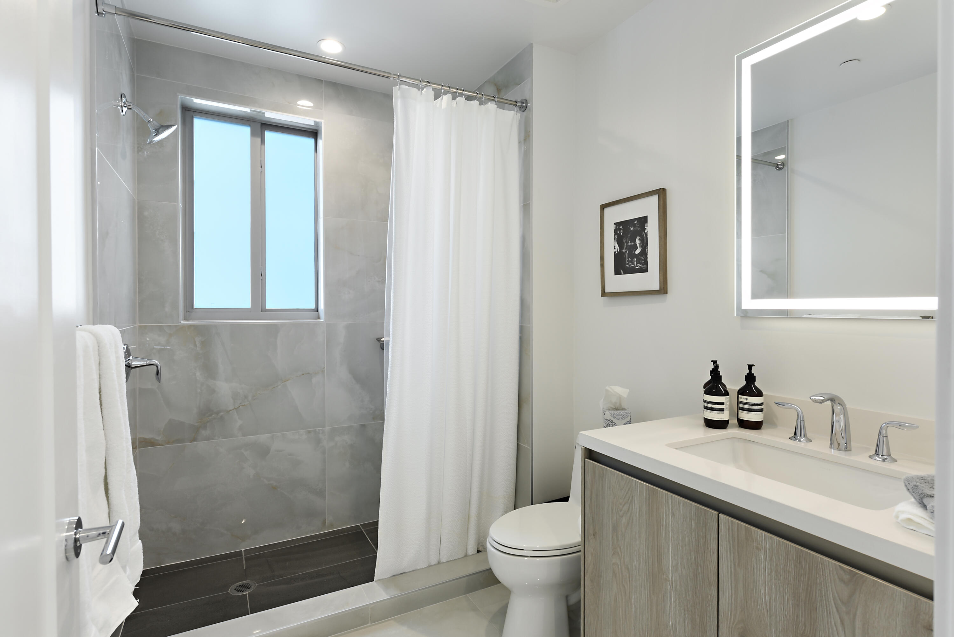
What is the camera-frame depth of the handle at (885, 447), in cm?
126.3
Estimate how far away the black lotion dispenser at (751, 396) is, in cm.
164.3
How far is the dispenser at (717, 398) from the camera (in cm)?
163.6
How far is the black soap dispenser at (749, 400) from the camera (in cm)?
164.3
